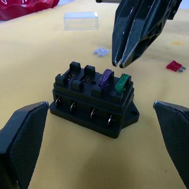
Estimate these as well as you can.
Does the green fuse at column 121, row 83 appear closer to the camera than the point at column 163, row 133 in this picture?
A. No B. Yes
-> A
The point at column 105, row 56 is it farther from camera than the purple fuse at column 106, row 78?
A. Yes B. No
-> A
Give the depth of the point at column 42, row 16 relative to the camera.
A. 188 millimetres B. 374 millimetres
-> B
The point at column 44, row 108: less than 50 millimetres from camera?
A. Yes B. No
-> B
